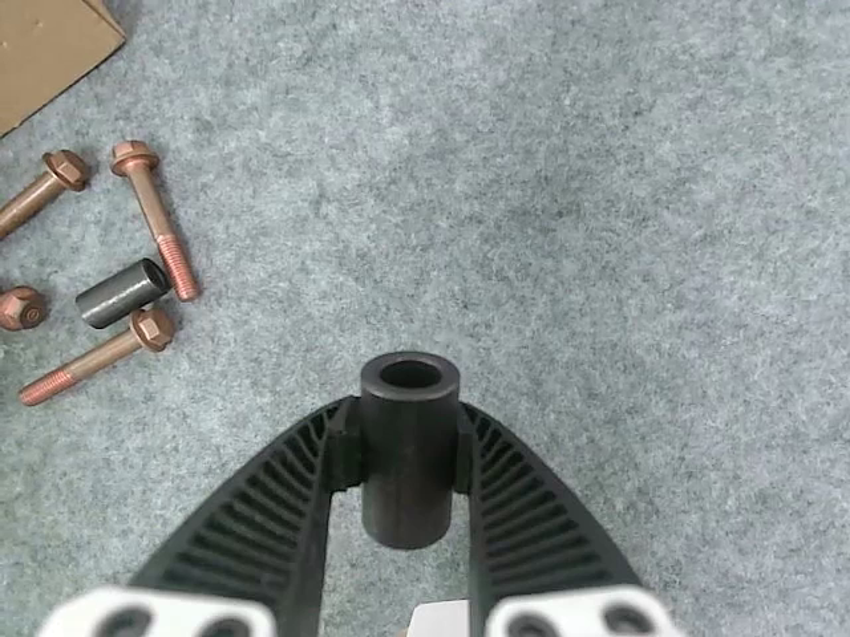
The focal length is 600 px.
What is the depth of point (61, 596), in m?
0.258
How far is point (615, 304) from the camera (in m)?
0.252
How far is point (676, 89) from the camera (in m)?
0.260
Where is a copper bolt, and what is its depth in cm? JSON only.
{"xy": [134, 159], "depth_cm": 26.3}
